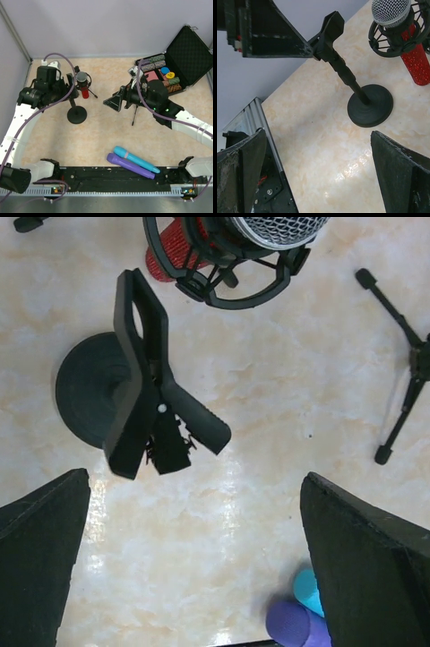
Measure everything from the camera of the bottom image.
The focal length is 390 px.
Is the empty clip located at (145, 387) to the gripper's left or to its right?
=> Left, that's it.
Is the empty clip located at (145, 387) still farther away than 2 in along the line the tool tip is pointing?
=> No.
